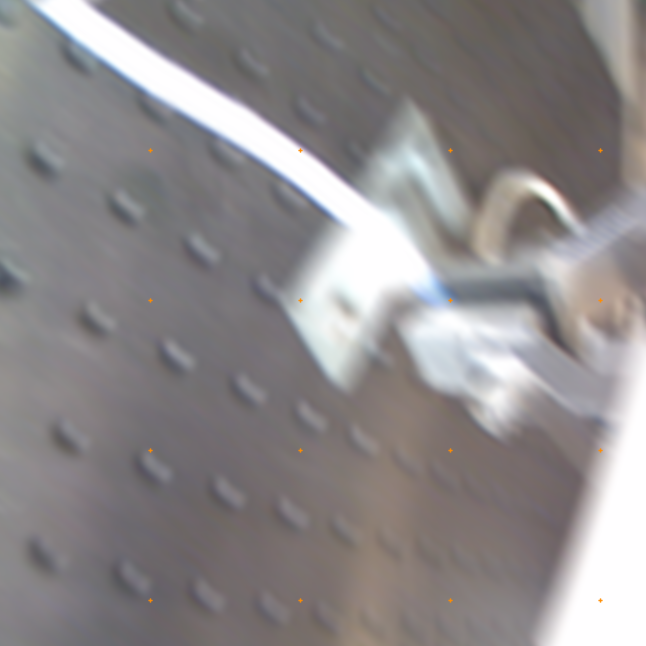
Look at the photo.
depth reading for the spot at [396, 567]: 199 millimetres.
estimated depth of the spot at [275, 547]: 166 millimetres.
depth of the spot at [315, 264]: 177 millimetres.
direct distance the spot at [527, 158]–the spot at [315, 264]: 152 millimetres.
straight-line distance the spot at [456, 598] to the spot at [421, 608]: 24 millimetres.
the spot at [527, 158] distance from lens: 265 millimetres.
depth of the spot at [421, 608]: 208 millimetres.
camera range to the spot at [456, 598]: 223 millimetres.
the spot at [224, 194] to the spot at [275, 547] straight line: 86 millimetres.
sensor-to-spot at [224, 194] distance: 158 millimetres.
